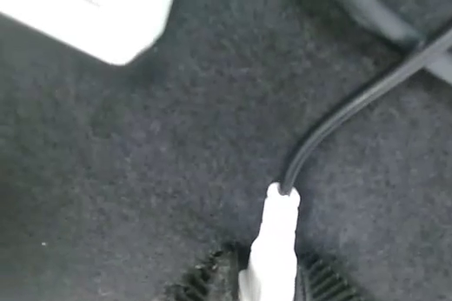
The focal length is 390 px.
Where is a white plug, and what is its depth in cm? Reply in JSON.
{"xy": [275, 230], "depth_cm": 11.2}
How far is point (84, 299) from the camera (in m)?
0.146
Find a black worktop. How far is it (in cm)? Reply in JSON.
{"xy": [113, 174], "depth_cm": 11.3}
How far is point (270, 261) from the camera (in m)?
0.114
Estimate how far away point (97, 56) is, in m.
0.092
